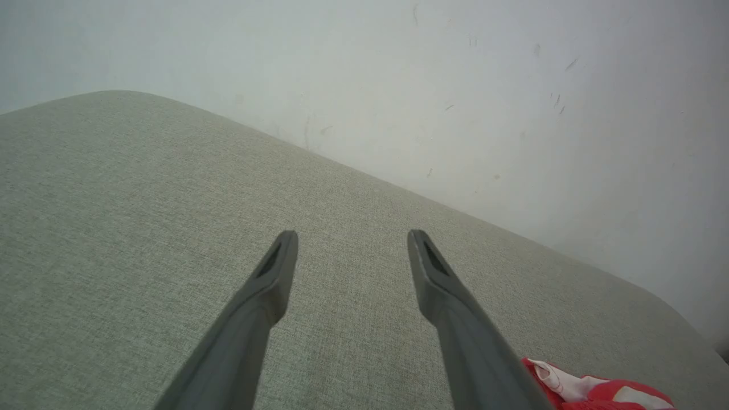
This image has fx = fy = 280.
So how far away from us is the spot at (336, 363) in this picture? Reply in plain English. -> Measured from the camera, the spot at (336, 363) is 0.181 m away.
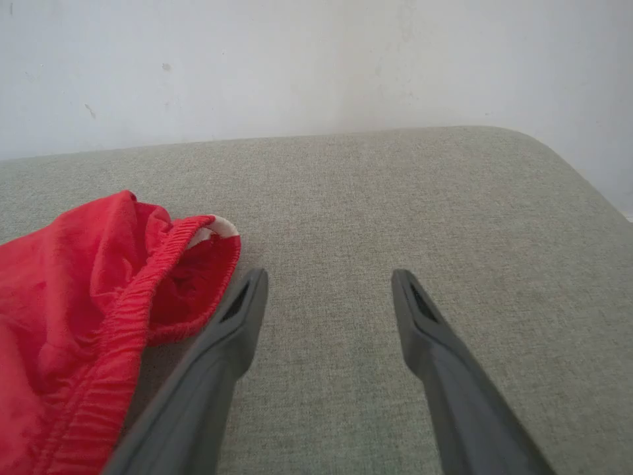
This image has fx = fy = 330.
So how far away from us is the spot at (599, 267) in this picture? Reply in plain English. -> Measured from the camera, the spot at (599, 267) is 0.210 m away.
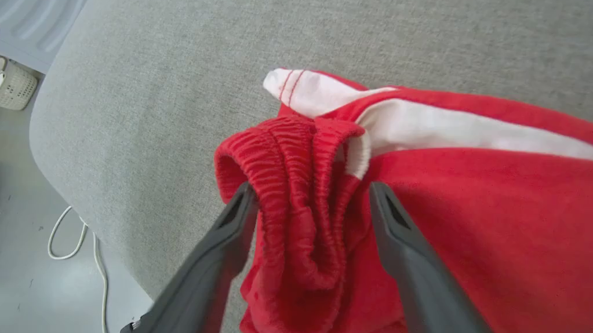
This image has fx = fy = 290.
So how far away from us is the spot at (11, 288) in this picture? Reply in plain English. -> Measured from the camera, the spot at (11, 288) is 1.082 m away.
